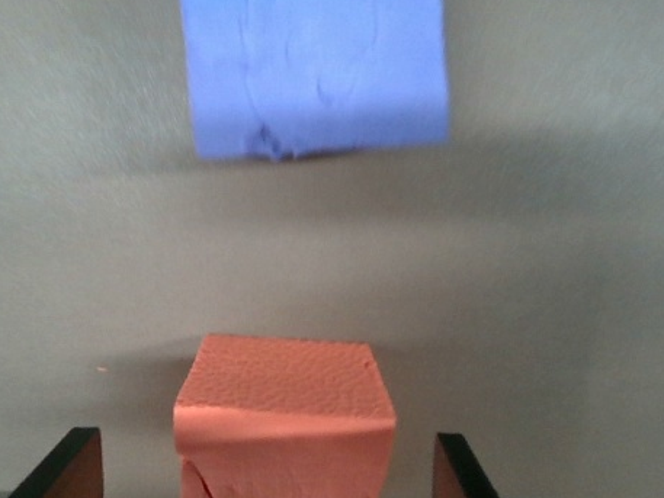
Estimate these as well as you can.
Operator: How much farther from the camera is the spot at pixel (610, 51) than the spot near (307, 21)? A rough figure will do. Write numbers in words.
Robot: six centimetres
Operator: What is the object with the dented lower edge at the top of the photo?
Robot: A blue block
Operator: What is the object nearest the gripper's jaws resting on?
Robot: It is resting on a plain grey surface.
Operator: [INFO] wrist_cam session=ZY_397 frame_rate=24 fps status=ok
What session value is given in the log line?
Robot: The session value is ZY_397.
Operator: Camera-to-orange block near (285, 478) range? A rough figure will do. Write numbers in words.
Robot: fifteen centimetres
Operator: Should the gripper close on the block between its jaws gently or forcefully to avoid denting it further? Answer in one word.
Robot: Gently
